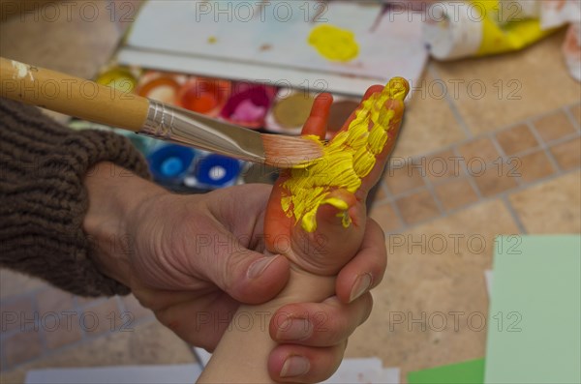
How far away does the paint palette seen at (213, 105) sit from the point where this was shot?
The camera is 625 mm from the paint palette seen at (213, 105).
